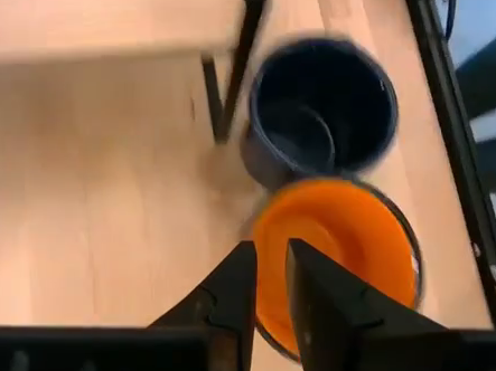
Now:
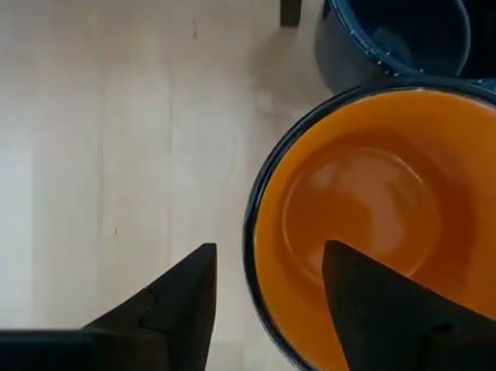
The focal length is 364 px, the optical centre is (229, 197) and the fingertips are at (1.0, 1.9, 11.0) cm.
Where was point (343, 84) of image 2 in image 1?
[265, 177]
